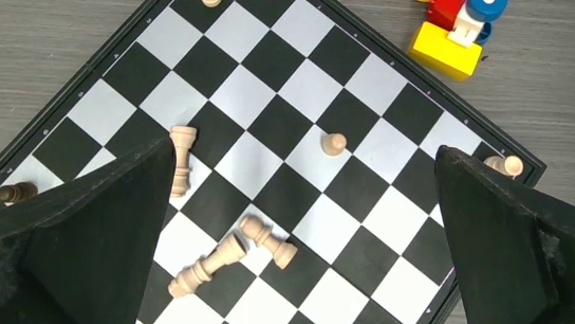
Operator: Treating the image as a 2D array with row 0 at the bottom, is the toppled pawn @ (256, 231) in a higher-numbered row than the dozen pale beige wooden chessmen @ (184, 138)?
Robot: No.
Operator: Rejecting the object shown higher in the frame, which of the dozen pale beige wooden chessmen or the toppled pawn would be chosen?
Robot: The toppled pawn.
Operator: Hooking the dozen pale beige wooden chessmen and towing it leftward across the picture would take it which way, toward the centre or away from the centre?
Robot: Away from the centre.
